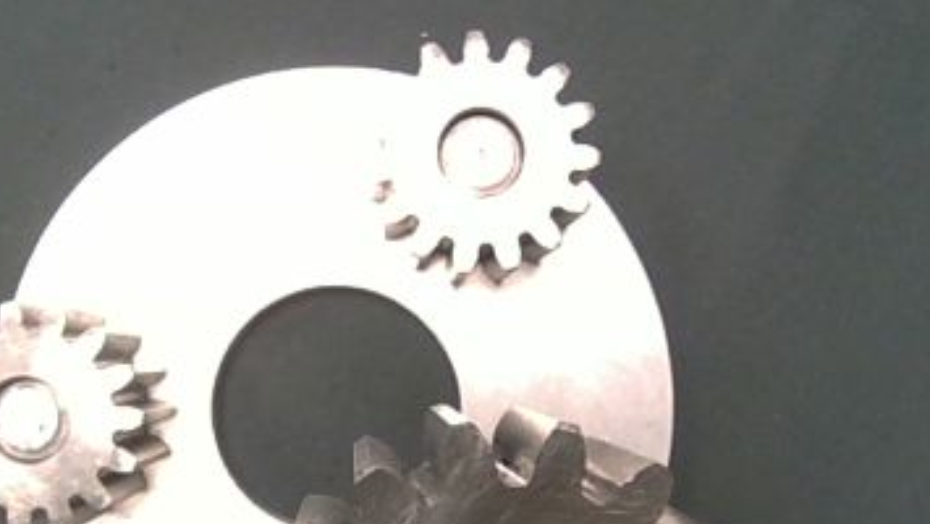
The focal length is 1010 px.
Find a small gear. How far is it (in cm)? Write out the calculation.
Pixel: (485, 163)
Endpoints: (449, 262), (528, 71)
Size in pixels = sqrt((528 - 449)^2 + (262 - 71)^2) = 207 px
Actual size: about 3.6 cm
Depth = focal length * actual size / size in pixels = 1010 * 3.6 / 207 = 17.6 cm
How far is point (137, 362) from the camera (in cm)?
19.9
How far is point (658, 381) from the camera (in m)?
0.206
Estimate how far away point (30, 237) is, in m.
0.206
